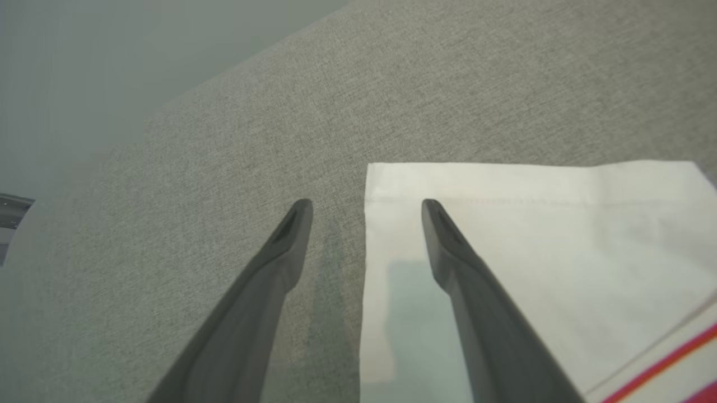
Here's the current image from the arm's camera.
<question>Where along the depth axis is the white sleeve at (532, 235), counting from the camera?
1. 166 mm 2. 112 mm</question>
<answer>2</answer>
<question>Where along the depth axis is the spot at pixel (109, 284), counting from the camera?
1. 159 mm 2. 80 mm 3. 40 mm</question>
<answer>1</answer>
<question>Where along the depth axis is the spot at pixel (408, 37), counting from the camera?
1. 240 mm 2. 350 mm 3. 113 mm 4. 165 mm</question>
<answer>4</answer>
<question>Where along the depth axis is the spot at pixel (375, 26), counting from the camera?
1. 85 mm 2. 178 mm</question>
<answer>2</answer>
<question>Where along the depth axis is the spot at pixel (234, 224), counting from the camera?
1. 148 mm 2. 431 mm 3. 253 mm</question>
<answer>1</answer>
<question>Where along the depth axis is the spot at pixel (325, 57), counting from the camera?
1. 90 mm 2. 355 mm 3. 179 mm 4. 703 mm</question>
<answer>3</answer>
